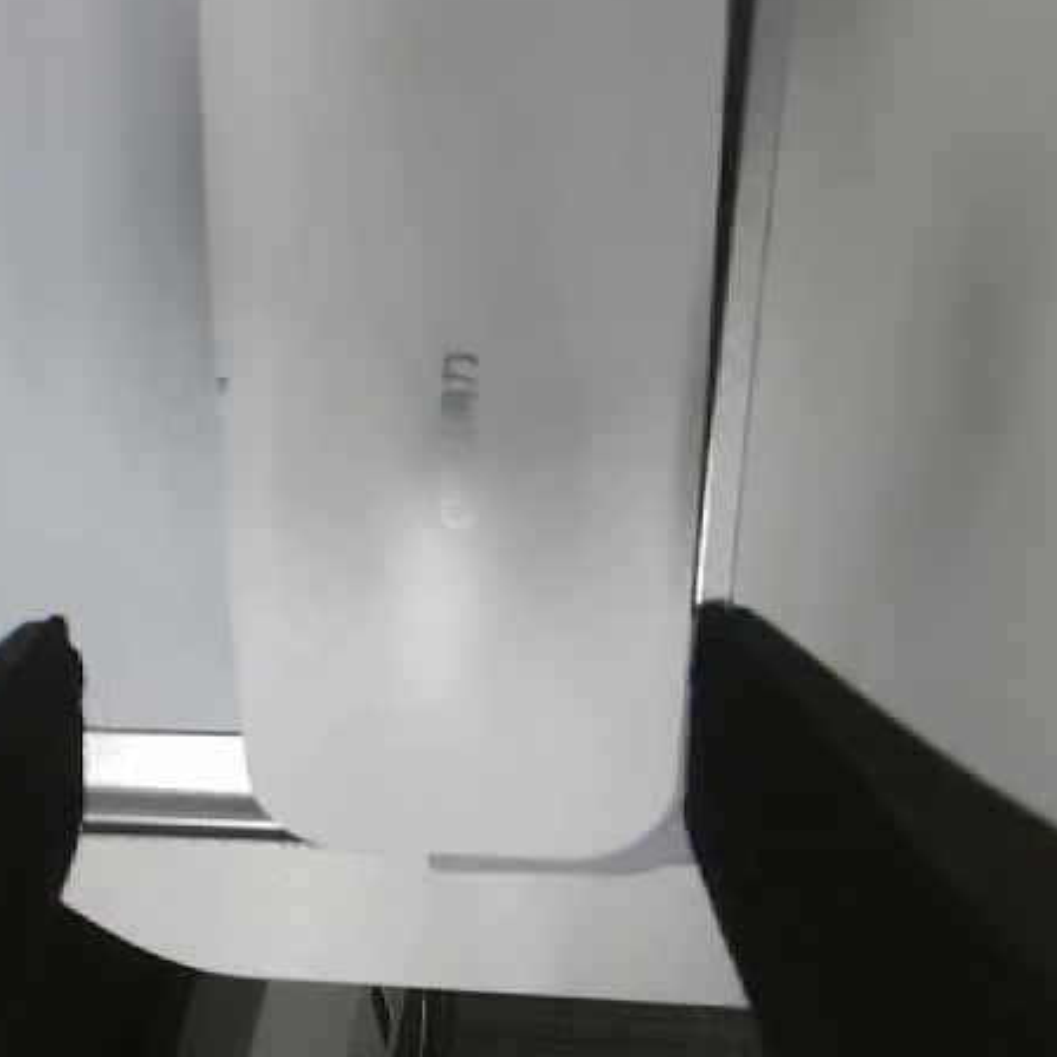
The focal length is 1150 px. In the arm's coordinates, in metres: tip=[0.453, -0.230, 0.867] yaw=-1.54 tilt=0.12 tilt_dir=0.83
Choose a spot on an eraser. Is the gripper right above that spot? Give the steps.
Eraser: at (456, 397)
Where the gripper would land: (401, 503)
Error right in the picture ≈ 0.007 m
Error up in the picture ≈ 0.015 m
Picture right, in the arm's axes = (cos(yaw), sin(yaw)) = (cos(-1.54), sin(-1.54)) = (0.031, -1.000)
Picture up, in the arm's axes = (-sin(yaw), cos(yaw)) = (1.000, 0.031)
Move = error right × picture right + error up × picture up = 0.007 × (0.031, -1.000) + 0.015 × (1.000, 0.031) = (0.015, -0.007) m
Target = tip + move = (0.453, -0.230) + (0.015, -0.007) = (0.468, -0.237) m
Length of the move = √(0.015² + (-0.007)²) = 0.017 m
Lined up (within 0.02 m)? 0.017 < 0.02, so yes
